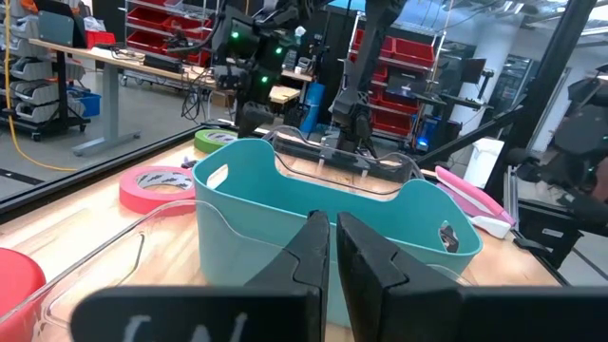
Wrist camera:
<question>Who's farther from the camera here, the surface at <399, 32> or the surface at <367, 188>?</question>
<answer>surface at <399, 32></answer>
<question>Check which of the surface at <89, 47> and the surface at <85, 261> is farther from the camera.</question>
<answer>surface at <89, 47></answer>
<question>how far away is the surface at <85, 261> from the surface at <367, 188>
(in metres) Roughly is fine.</question>
<answer>0.5</answer>
<question>What is the distance between the camera and the surface at <139, 110>, in metres? Roughly is fine.</question>
<answer>3.6</answer>
<question>In the actual world, the surface at <90, 71> is how far from the surface at <89, 47>, in metres? Roughly is fine.</question>
<answer>1.4</answer>
